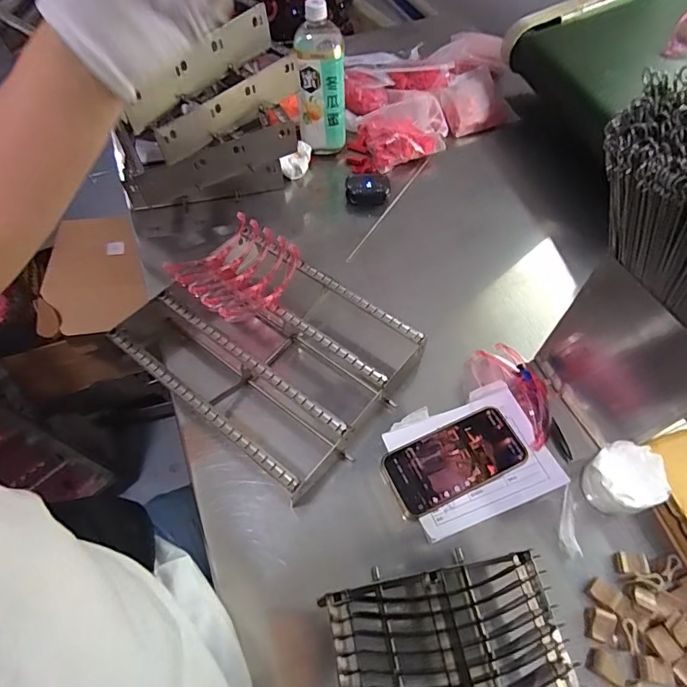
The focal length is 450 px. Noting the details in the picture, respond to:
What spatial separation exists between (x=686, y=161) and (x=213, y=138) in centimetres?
56.0

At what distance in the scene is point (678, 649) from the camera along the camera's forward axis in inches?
16.20

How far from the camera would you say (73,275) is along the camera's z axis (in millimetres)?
877

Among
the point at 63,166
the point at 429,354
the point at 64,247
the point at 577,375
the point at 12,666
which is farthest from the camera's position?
the point at 64,247

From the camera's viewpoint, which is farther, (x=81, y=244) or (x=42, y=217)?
(x=81, y=244)

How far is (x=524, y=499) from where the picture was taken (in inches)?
19.45

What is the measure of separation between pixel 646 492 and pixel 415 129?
643 millimetres

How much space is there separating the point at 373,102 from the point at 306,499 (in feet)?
2.363

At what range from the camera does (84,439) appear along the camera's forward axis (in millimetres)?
1288

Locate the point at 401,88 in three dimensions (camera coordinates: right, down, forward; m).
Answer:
(0.108, -0.481, 0.847)

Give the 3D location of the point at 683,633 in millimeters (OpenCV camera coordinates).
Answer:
(317, 271, 418)

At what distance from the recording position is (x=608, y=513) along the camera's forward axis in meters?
0.489

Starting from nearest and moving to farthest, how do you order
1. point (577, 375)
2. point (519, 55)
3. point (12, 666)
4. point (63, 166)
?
point (12, 666)
point (63, 166)
point (577, 375)
point (519, 55)

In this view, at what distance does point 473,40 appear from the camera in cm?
93.8

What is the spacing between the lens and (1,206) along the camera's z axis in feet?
1.094

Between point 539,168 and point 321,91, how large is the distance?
0.453 m

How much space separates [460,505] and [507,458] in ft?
0.251

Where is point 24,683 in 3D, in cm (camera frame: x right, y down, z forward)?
(-13.3, 14.1, 18.4)

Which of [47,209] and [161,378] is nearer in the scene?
[47,209]

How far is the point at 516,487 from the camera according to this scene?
50.0cm

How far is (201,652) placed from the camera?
34.4cm

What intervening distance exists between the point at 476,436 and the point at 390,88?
0.671 meters
